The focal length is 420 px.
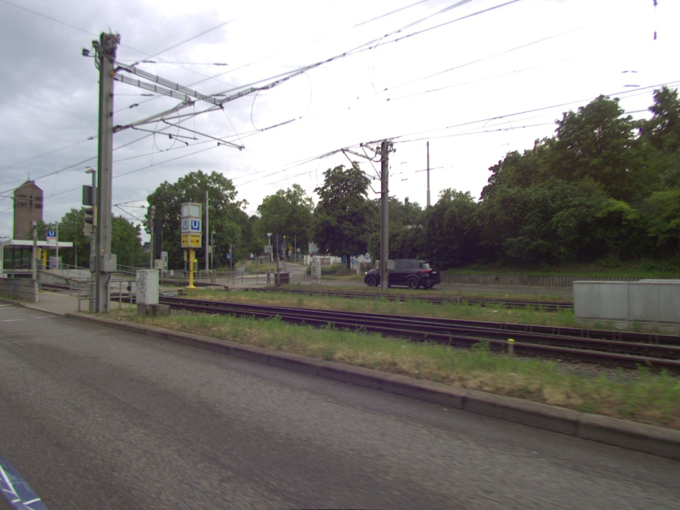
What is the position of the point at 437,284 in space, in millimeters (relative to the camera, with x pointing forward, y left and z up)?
(23921, -5448, -1631)

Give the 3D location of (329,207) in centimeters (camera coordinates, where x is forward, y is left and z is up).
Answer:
(4606, 118, 507)

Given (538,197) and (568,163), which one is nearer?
(538,197)

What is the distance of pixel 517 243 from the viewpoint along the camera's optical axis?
2749cm

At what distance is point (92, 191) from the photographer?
12764 millimetres

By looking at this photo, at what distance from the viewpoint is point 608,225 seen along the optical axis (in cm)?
2596

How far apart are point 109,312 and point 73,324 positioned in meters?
1.94

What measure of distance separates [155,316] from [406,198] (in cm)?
2580

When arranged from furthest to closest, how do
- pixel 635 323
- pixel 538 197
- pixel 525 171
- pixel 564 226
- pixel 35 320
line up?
1. pixel 525 171
2. pixel 564 226
3. pixel 538 197
4. pixel 35 320
5. pixel 635 323

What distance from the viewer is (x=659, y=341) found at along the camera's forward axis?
27.8ft

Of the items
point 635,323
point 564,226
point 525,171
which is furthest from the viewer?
point 525,171

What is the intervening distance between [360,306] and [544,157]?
27.3 meters

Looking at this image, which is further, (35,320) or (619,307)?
(35,320)

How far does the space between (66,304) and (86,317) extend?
18.3 feet

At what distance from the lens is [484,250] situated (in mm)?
31886

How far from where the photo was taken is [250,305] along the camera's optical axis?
1457 centimetres

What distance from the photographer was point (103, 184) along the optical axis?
12.2 meters

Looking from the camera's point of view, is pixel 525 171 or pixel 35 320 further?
pixel 525 171

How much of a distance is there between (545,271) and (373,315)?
19470mm

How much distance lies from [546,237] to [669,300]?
1924cm

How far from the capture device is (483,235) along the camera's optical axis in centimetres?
3105

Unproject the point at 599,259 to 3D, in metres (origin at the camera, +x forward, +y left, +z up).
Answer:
(27.11, -16.41, -0.31)

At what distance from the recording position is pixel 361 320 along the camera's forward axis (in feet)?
37.6
